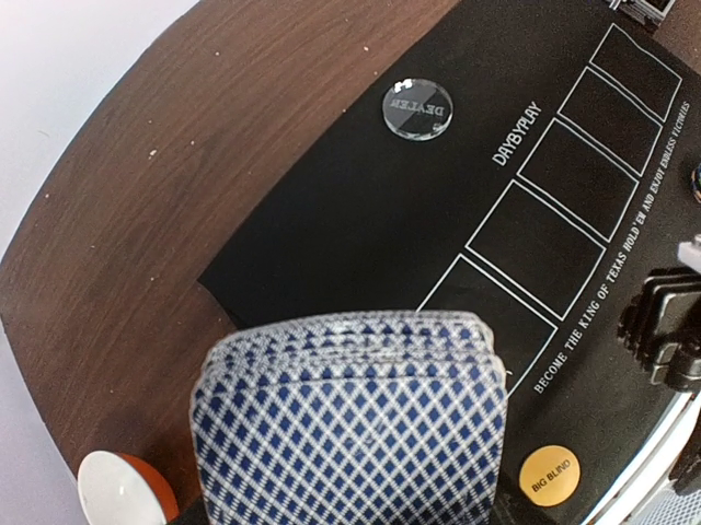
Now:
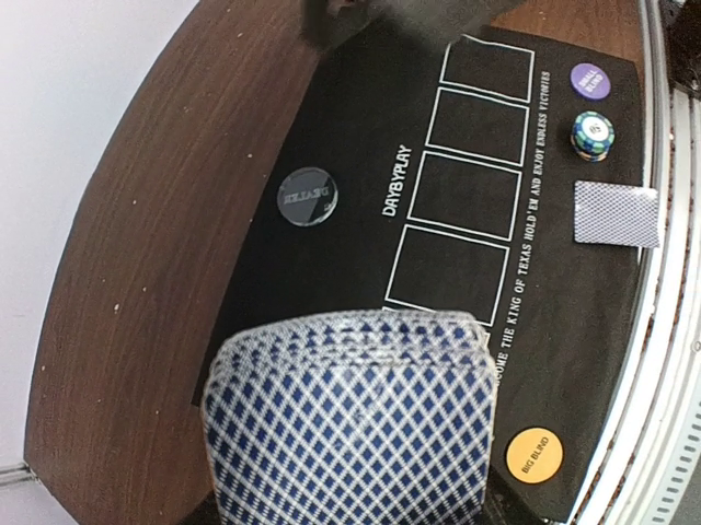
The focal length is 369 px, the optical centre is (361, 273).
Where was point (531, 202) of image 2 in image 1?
[639, 215]
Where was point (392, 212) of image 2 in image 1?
[502, 161]
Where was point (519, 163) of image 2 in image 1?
[639, 173]
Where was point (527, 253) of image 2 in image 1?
[620, 262]
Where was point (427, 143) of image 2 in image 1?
[559, 112]
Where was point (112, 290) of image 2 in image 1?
[155, 134]
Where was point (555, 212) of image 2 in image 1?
[658, 236]
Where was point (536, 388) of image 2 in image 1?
[579, 405]
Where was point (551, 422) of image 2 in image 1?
[578, 446]
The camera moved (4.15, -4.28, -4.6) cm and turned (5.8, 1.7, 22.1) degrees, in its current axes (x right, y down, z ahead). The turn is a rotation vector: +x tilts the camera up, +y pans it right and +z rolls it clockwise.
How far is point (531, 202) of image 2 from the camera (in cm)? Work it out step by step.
In image 1: (639, 215)
Lens distortion: too large to triangulate
Estimated depth: about 31.0 cm
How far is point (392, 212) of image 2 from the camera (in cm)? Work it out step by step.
In image 1: (502, 161)
Lens distortion: too large to triangulate
Estimated depth: about 33.6 cm
